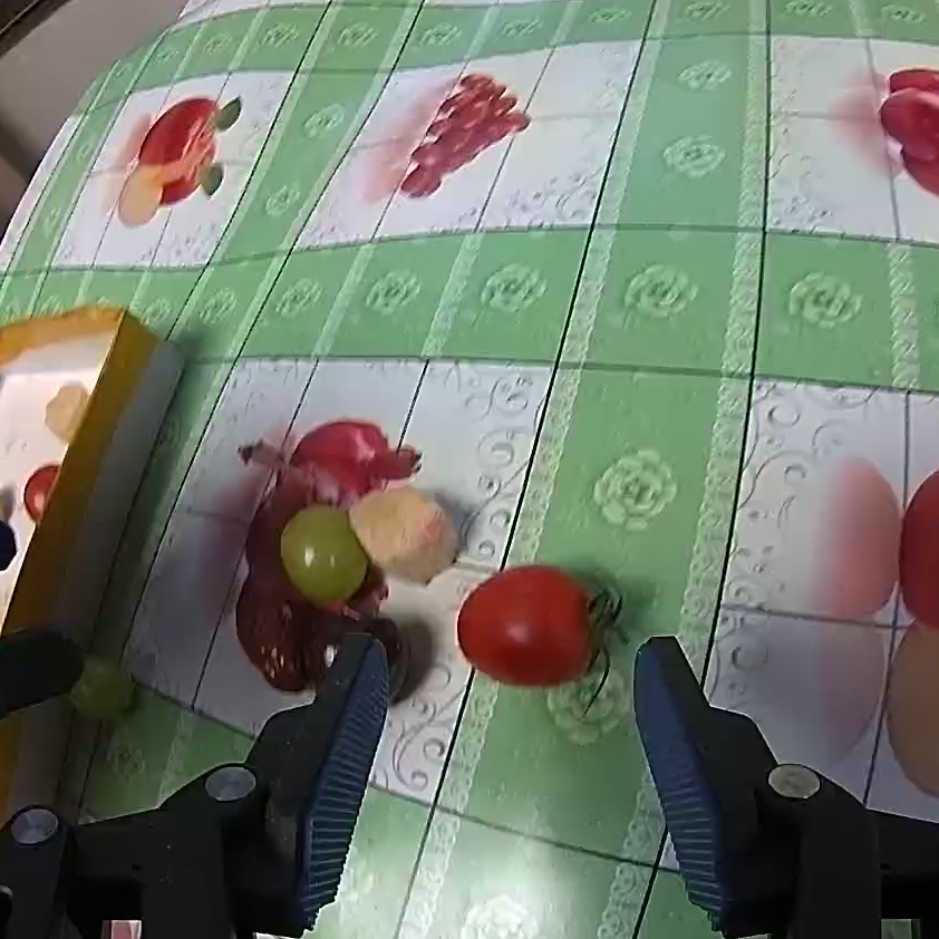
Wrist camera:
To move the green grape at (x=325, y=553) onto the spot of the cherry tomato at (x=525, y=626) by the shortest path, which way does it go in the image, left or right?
right

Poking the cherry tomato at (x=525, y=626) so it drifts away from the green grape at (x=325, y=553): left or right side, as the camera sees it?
left

